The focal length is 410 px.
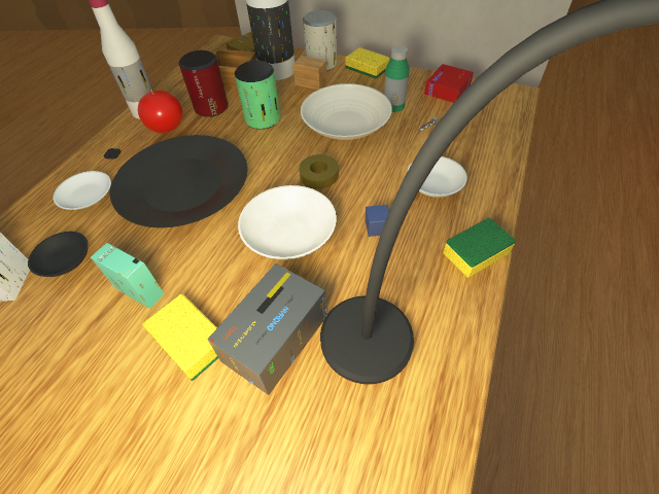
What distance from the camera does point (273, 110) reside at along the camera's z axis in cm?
81.5

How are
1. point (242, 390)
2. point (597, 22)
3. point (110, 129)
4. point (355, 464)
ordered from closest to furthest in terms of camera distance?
1. point (597, 22)
2. point (355, 464)
3. point (242, 390)
4. point (110, 129)

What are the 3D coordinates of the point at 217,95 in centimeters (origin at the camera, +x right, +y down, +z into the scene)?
(-22.9, -31.1, 84.2)

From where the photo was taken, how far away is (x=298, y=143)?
0.805 meters

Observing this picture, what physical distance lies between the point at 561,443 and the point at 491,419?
19.4cm

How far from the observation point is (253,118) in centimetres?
81.6

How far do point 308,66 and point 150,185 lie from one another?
41.9cm

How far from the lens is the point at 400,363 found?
50.4 cm

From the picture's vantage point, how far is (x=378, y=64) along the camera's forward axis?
927 mm

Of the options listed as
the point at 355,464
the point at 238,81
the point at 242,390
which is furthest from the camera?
the point at 238,81

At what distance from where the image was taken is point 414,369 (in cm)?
51.7

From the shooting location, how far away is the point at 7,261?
0.592 metres

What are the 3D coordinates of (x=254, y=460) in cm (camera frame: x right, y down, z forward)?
(-8.3, 23.9, 45.9)

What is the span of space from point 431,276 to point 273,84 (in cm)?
47.1

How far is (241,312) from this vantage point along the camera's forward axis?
49.9 cm

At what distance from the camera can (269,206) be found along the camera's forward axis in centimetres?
67.8

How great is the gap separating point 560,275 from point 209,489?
1476mm

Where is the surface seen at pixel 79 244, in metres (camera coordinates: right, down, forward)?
(-0.397, -0.004, 0.654)

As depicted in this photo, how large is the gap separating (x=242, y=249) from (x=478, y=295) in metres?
0.359

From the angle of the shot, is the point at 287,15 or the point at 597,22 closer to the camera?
the point at 597,22

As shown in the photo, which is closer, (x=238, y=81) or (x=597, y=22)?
(x=597, y=22)

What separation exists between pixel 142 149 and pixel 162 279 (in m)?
0.301

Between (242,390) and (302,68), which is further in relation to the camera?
(302,68)
